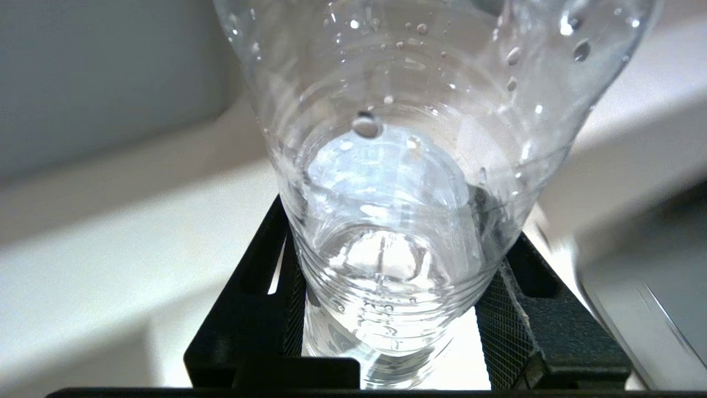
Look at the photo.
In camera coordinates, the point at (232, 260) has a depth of 24.5 centimetres.
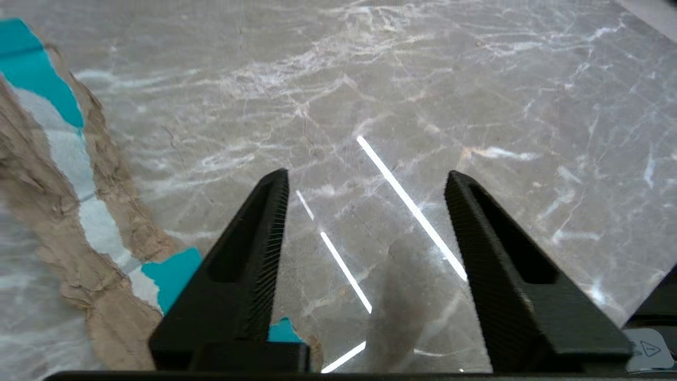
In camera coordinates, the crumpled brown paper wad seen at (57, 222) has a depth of 15.1 centimetres.
